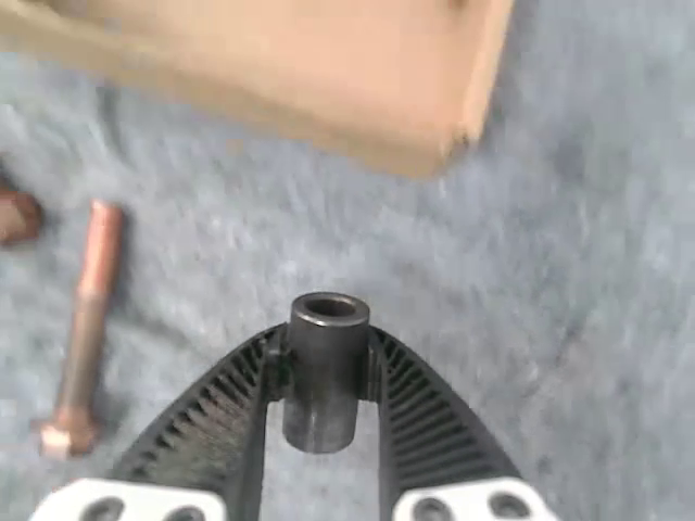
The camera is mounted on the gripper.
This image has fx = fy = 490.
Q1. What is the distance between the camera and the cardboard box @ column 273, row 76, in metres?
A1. Estimated at 0.17 m.

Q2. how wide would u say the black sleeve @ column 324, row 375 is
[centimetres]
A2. roughly 2 cm

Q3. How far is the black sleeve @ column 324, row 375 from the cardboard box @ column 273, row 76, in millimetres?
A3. They're about 111 mm apart.

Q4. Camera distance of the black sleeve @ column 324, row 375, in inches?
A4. The black sleeve @ column 324, row 375 sits about 4 in away.

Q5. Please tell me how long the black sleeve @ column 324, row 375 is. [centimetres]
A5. It measures roughly 4 cm.

